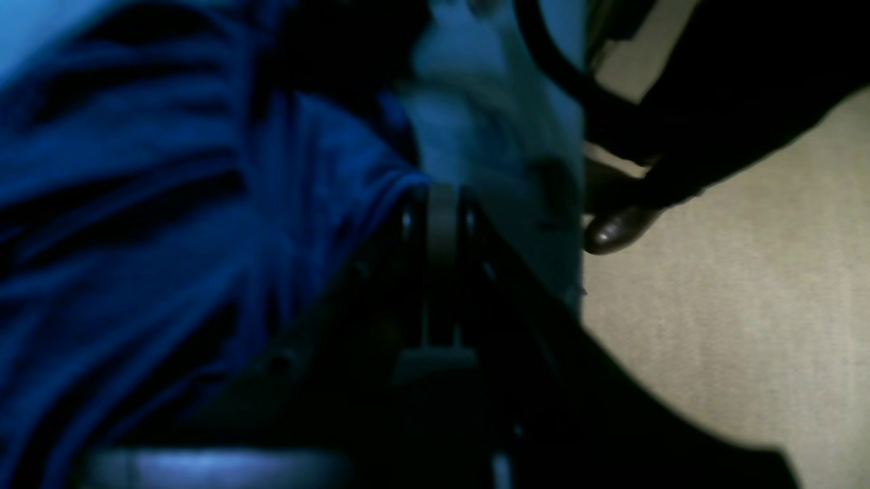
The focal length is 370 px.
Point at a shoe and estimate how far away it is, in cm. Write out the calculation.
Pixel: (618, 227)
Opposite edges: (621, 209), (629, 245)
Size in the image = sqrt((629 - 621)^2 + (245 - 209)^2) = 37 px
Real size ≈ 8.9 cm
Distance = focal length * real size / size in the image = 370 * 8.9 / 37 = 89.0 cm
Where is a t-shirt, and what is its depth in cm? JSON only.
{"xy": [170, 204], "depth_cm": 19.8}
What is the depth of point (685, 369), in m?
0.852
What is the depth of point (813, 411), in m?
0.832
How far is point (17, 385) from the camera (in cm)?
17.6
